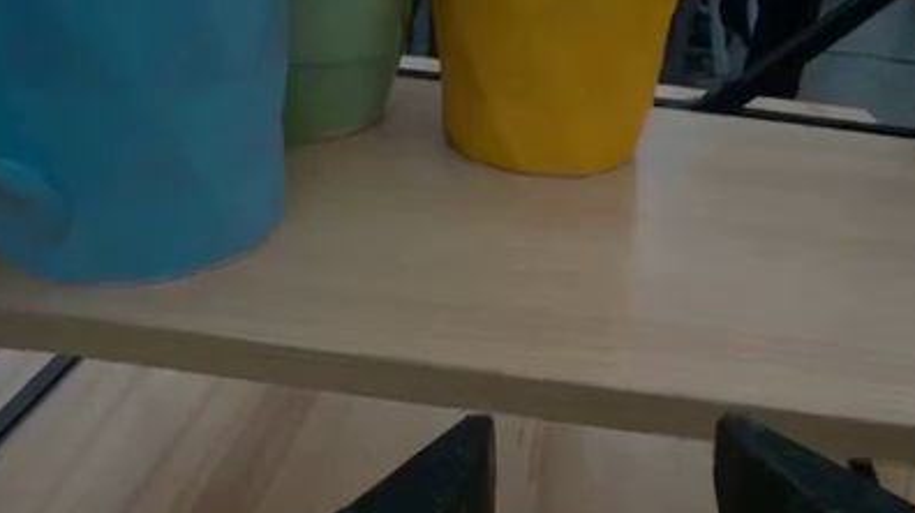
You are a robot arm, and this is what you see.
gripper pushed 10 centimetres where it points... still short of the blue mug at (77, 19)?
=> No
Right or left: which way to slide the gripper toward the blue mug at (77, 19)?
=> left
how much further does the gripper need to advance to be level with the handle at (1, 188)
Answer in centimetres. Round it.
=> 5
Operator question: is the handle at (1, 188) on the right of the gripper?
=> No
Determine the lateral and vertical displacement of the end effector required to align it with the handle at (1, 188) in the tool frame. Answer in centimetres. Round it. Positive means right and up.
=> (-12, 3)
